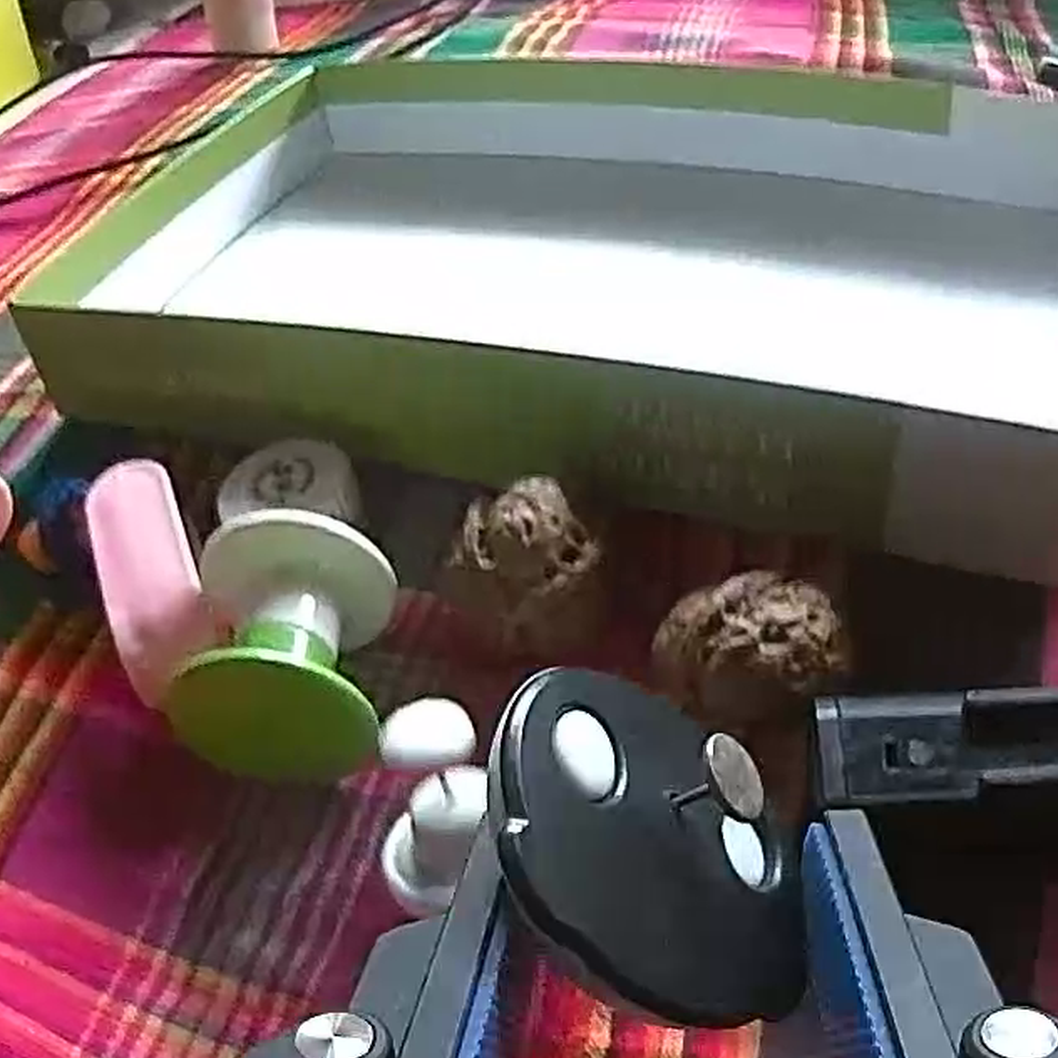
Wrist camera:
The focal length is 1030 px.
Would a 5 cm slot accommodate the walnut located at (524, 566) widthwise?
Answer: yes
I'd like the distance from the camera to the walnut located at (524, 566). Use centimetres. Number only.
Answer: 15.7
